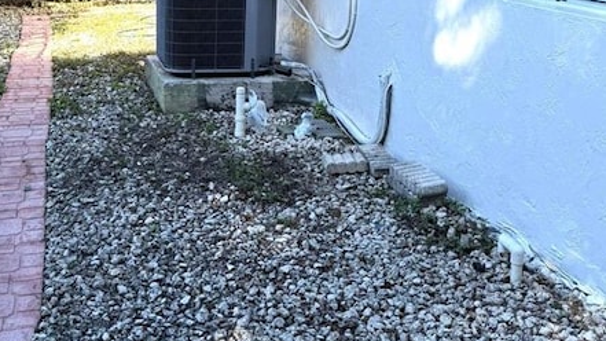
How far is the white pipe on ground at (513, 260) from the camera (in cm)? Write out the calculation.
Edges: (503, 232), (519, 287)
Physical size: about 28.9 cm
Apparent size = sqrt((519 - 503)^2 + (287 - 232)^2) = 57 px
Focal length: about 750 px
Depth = focal length * physical size / apparent size = 750 * 28.9 / 57 = 380.3 cm
